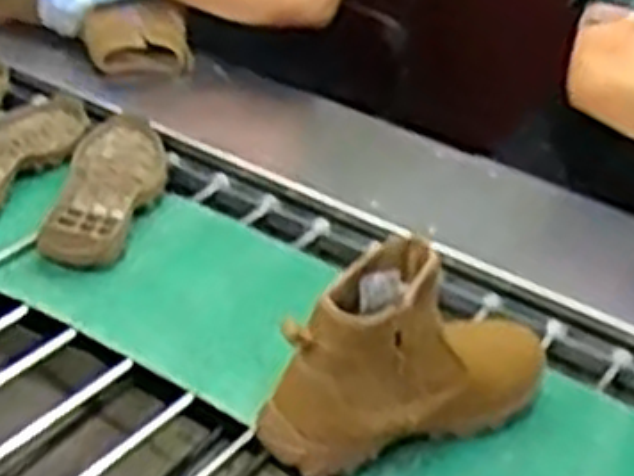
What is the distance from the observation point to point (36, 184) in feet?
4.229

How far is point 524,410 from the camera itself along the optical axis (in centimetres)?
113.1

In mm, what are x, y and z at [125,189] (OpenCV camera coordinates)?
(-215, -54, 1315)

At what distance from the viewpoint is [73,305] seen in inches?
45.46

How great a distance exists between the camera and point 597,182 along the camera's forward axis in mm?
1547

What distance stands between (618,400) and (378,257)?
0.336 metres

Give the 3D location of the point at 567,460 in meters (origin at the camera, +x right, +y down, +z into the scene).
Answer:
(0.221, 0.202, 1.105)

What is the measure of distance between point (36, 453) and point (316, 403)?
509 mm

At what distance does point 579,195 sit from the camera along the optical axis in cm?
155.4

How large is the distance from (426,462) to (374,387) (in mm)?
127

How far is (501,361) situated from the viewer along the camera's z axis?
1.086 meters

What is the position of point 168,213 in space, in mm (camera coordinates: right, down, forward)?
(-164, -27, 1291)

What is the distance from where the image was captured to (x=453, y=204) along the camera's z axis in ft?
4.708

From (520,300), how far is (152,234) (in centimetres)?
39.9

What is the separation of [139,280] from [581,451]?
450 millimetres

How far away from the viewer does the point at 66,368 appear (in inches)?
43.93

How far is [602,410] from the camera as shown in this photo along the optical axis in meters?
1.174
